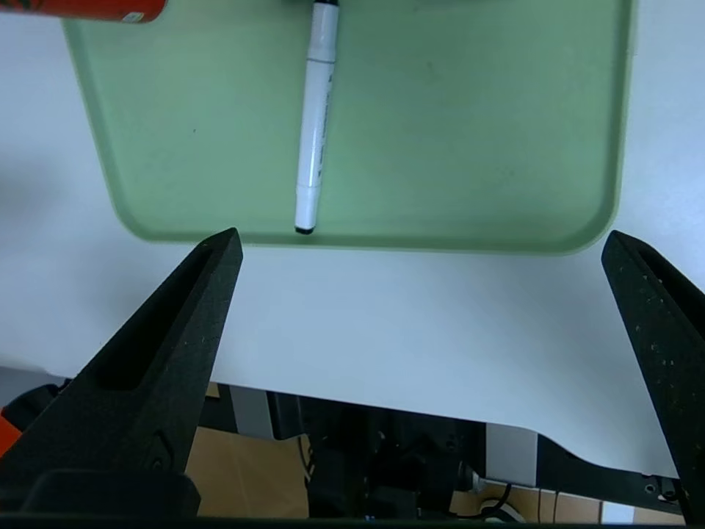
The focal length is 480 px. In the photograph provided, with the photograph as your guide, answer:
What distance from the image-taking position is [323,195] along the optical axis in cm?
34.3

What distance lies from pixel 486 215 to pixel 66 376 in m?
0.480

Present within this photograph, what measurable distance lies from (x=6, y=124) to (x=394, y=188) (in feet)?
1.212

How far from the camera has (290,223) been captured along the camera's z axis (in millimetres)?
361

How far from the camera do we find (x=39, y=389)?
573 millimetres

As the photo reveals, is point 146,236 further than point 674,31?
Yes

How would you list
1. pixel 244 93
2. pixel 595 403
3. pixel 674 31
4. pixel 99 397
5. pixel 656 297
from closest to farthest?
pixel 99 397 < pixel 656 297 < pixel 674 31 < pixel 595 403 < pixel 244 93

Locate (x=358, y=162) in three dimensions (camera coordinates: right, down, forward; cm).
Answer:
(0.4, -6.9, 32.6)

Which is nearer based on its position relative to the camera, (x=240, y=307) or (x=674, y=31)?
(x=674, y=31)

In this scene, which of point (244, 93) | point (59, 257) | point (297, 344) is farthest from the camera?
point (59, 257)

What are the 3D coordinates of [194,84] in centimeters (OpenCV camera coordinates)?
(-11.5, -13.2, 35.7)

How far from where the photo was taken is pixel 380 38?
0.297 meters

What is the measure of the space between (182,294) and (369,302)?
25.8 centimetres

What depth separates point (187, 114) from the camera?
368mm

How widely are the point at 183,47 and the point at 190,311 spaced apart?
316 millimetres

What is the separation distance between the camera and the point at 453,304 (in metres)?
0.332

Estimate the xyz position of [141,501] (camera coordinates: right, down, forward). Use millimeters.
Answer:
(-27, 30, 62)

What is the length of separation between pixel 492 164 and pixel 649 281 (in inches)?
8.03

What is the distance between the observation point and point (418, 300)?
0.341 metres

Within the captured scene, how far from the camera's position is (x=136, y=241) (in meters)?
0.428

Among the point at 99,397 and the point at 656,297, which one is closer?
the point at 99,397

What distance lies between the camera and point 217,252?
0.117m

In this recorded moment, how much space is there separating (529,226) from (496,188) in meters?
0.032
